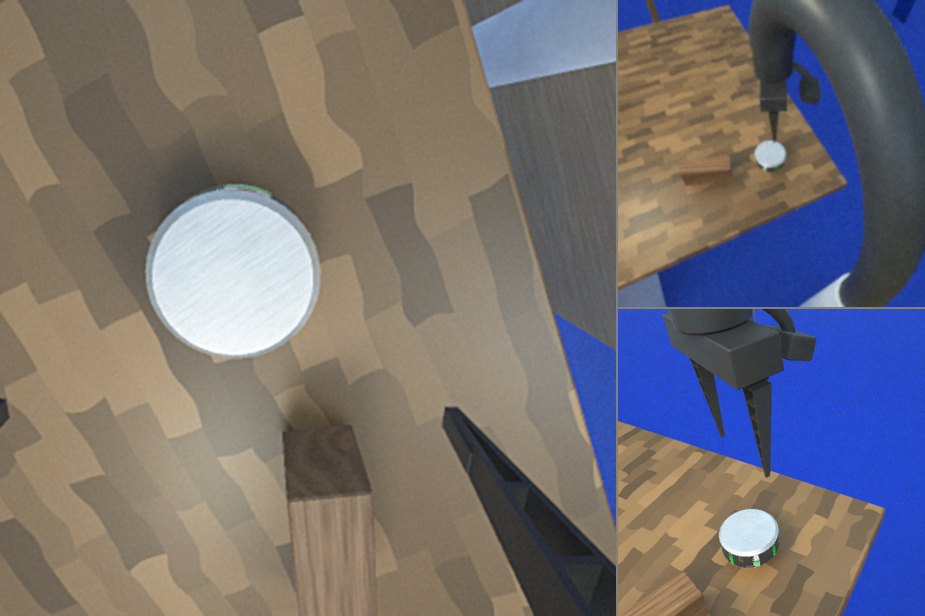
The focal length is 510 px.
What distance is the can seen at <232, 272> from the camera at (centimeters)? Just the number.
24.3
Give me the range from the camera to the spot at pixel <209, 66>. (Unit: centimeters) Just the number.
24.6
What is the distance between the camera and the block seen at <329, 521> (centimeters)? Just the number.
25.9
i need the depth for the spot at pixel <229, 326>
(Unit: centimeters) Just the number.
25.2
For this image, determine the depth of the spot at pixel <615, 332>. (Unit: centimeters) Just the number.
102.6
